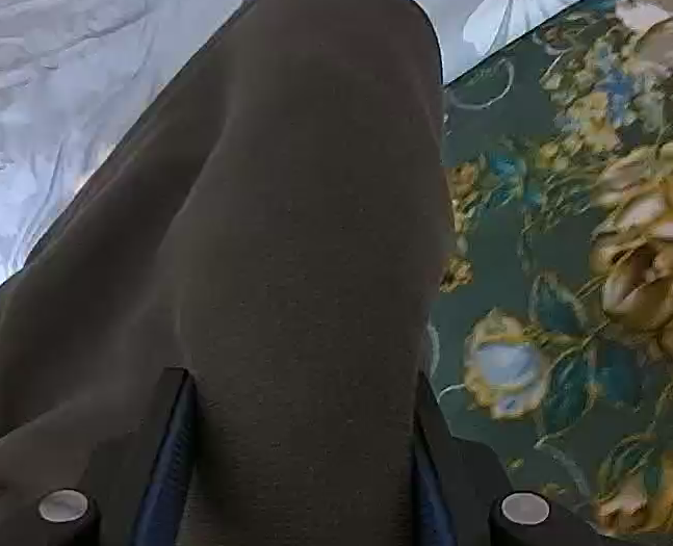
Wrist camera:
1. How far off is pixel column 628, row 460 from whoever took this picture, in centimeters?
41.3 centimeters
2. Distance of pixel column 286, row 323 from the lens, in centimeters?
9.7 centimeters
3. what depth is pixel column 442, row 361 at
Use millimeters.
541 millimeters
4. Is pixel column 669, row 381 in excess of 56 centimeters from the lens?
no
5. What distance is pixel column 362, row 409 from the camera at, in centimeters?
9.6 centimeters
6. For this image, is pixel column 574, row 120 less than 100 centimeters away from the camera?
yes
